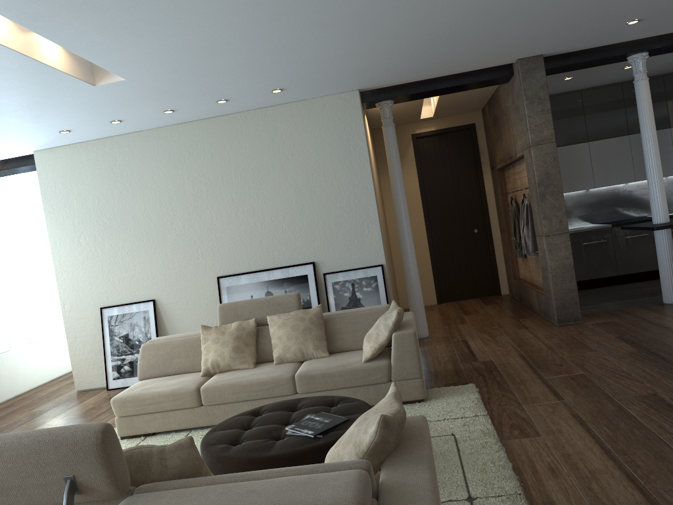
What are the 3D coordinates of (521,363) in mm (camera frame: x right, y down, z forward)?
(1663, 1001, 5238)

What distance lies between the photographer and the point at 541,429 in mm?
3679

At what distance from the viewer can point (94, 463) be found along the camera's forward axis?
1844 mm

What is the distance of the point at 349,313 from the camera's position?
5.24 metres

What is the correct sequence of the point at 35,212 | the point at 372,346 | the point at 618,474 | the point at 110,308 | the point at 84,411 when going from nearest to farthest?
the point at 618,474 → the point at 372,346 → the point at 84,411 → the point at 110,308 → the point at 35,212

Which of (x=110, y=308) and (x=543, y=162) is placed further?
(x=110, y=308)

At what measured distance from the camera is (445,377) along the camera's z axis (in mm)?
5207

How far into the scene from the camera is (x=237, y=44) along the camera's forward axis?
4538 millimetres

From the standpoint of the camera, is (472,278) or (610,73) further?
(472,278)

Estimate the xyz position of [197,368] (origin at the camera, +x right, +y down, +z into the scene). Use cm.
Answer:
(-125, 104, 524)

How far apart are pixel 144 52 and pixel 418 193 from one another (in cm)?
585

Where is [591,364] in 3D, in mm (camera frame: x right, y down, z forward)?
(2135, 937, 4873)

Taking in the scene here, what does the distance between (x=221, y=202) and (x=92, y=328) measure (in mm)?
2232

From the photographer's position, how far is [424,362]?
5855 millimetres

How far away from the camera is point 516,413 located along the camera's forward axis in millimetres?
4023

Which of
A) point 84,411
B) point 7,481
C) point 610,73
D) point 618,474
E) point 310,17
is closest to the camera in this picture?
point 7,481

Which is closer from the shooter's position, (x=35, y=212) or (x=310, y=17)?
(x=310, y=17)

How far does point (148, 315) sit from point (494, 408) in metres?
4.42

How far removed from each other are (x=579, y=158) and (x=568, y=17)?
415 cm

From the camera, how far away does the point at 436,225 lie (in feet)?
31.4

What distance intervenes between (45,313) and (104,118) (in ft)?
13.8

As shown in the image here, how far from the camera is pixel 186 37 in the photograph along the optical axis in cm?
423

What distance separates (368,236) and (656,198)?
3.36m
